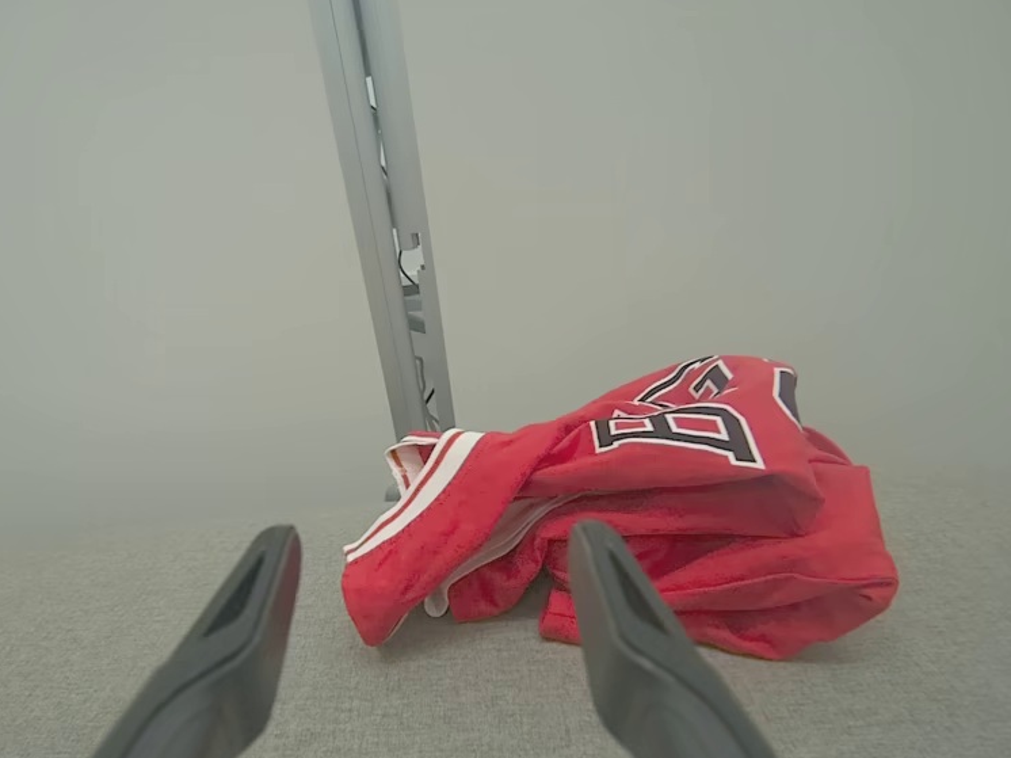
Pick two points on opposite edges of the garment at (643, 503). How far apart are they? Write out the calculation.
Real span ≈ 18.6 cm
Edge pixels: (401, 495), (877, 512)
Apparent span = √((877 − 401)² + (512 − 495)²) = 476 px
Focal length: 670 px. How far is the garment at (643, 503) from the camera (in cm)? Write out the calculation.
Depth = focal length × real span / apparent span = 670 × 18.6 / 476 = 26.2 cm
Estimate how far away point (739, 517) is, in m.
0.26
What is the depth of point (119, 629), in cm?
35.2
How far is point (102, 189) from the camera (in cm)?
64.9
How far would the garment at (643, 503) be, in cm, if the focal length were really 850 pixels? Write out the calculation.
Depth = focal length × real span / apparent span = 850 × 18.6 / 476 = 33.2 cm
